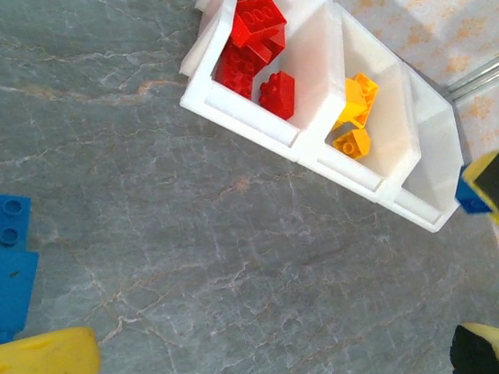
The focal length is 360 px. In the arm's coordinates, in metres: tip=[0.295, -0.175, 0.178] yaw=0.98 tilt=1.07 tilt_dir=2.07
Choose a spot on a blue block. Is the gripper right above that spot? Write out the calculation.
Blue block: pixel (4, 214)
Going straight down, the gripper lands at: (92, 363)
Gap right in the image ≈ -0.065 m
Gap up in the image ≈ 0.071 m
Image right, in the arm's axes = (cos(yaw), sin(yaw)) = (cos(0.98), sin(0.98)) = (0.557, 0.830)
Image up, in the arm's axes = (-sin(yaw), cos(yaw)) = (-0.830, 0.557)
Move = gap right × image right + gap up × image up = -0.065 × (0.557, 0.830) + 0.071 × (-0.830, 0.557) = (-0.095, -0.014) m
New position = tip + move = (0.295, -0.175) + (-0.095, -0.014) = (0.200, -0.189) m
Length of the move = √((-0.095)² + (-0.014)²) = 0.096 m
Lined up (within 0.02 m)? 0.096 ≥ 0.02, so no
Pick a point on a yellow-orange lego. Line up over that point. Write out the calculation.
Yellow-orange lego: pixel (352, 143)
Going straight down, the gripper lands at: (92, 363)
Gap right in the image ≈ 0.226 m
Gap up in the image ≈ 0.236 m
Image right, in the arm's axes = (cos(yaw), sin(yaw)) = (cos(0.98), sin(0.98)) = (0.557, 0.830)
Image up, in the arm's axes = (-sin(yaw), cos(yaw)) = (-0.830, 0.557)
Move = gap right × image right + gap up × image up = 0.226 × (0.557, 0.830) + 0.236 × (-0.830, 0.557) = (-0.070, 0.319) m
New position = tip + move = (0.295, -0.175) + (-0.070, 0.319) = (0.225, 0.144) m
Length of the move = √((-0.070)² + 0.319²) = 0.327 m
Lined up to begin with (within 0.02 m)? 0.327 ≥ 0.02, so no
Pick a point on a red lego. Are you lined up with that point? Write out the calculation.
Red lego: pixel (277, 93)
Going straight down, the gripper lands at: (92, 363)
Gap right in the image ≈ 0.112 m
Gap up in the image ≈ 0.244 m
Image right, in the arm's axes = (cos(yaw), sin(yaw)) = (cos(0.98), sin(0.98)) = (0.557, 0.830)
Image up, in the arm's axes = (-sin(yaw), cos(yaw)) = (-0.830, 0.557)
Move = gap right × image right + gap up × image up = 0.112 × (0.557, 0.830) + 0.244 × (-0.830, 0.557) = (-0.140, 0.229) m
New position = tip + move = (0.295, -0.175) + (-0.140, 0.229) = (0.155, 0.054) m
Length of the move = √((-0.140)² + 0.229²) = 0.268 m
Lined up (within 0.02 m)? 0.268 ≥ 0.02, so no
